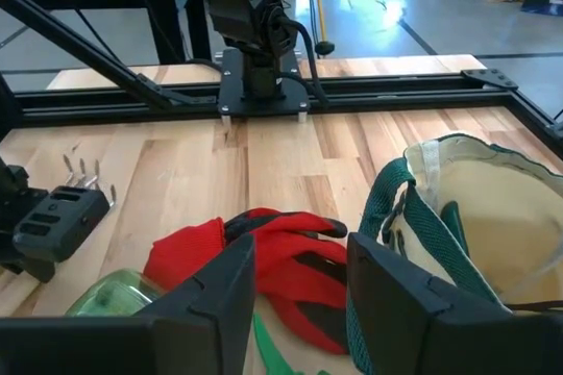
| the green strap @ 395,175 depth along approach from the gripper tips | 8.0 centimeters |
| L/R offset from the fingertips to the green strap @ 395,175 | 5.8 centimeters right |
